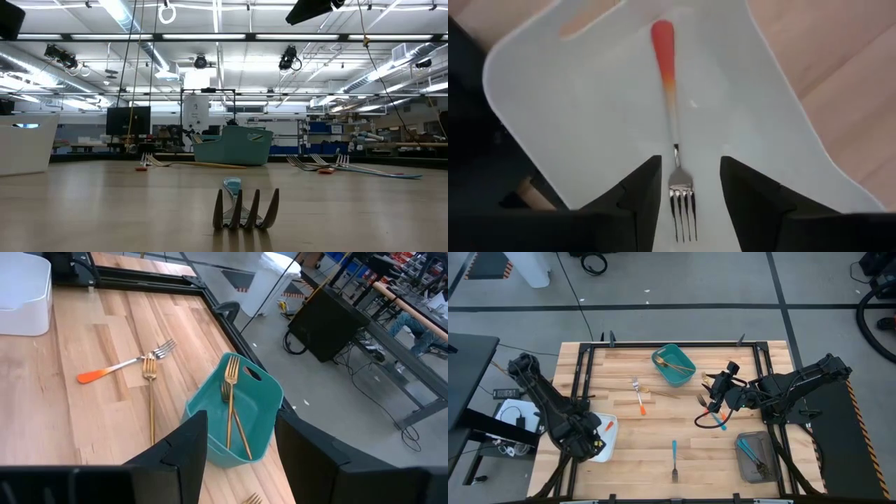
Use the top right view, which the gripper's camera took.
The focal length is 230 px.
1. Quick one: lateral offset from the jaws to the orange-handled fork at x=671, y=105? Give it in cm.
left 1.2
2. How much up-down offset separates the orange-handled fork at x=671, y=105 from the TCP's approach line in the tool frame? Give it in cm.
up 0.9
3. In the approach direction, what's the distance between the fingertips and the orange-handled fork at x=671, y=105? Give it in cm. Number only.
8.4
